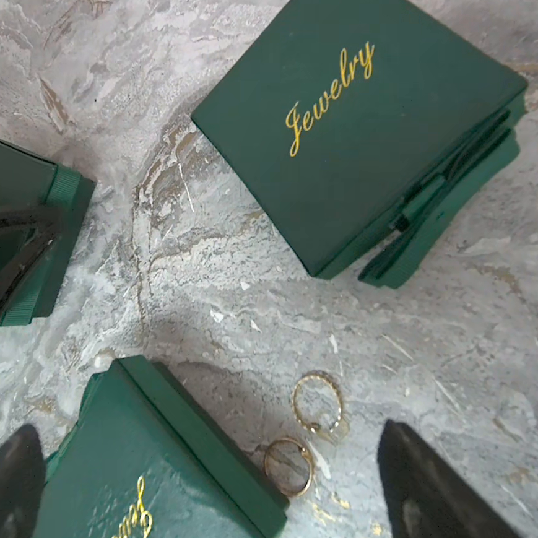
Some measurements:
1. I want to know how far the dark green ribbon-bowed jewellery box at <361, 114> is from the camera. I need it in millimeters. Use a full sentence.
The range from the camera to the dark green ribbon-bowed jewellery box at <361, 114> is 147 millimeters.
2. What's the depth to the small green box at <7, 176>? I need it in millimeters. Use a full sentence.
The z-distance from the camera to the small green box at <7, 176> is 239 millimeters.
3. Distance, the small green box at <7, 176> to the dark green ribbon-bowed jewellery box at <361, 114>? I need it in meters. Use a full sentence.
The small green box at <7, 176> and the dark green ribbon-bowed jewellery box at <361, 114> sit about 0.195 meters from each other.
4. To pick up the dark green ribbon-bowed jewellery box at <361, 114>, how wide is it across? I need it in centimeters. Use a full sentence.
A gripper closing on the dark green ribbon-bowed jewellery box at <361, 114> needs an opening of about 9.8 centimeters.
